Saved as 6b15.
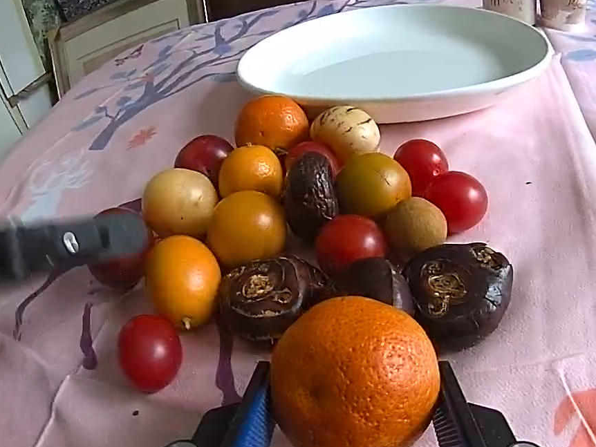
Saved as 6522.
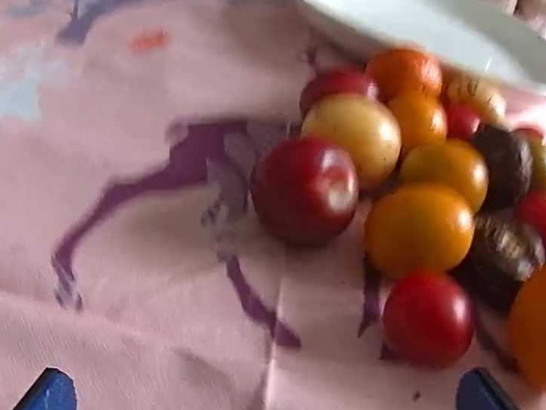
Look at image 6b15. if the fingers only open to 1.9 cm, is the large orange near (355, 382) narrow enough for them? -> no
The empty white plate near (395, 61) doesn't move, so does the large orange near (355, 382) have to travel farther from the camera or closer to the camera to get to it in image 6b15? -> farther
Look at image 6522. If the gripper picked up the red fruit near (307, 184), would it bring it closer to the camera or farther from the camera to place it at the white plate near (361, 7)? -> farther
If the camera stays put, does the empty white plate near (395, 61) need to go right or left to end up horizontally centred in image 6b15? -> left
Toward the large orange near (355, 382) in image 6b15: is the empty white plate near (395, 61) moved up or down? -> down
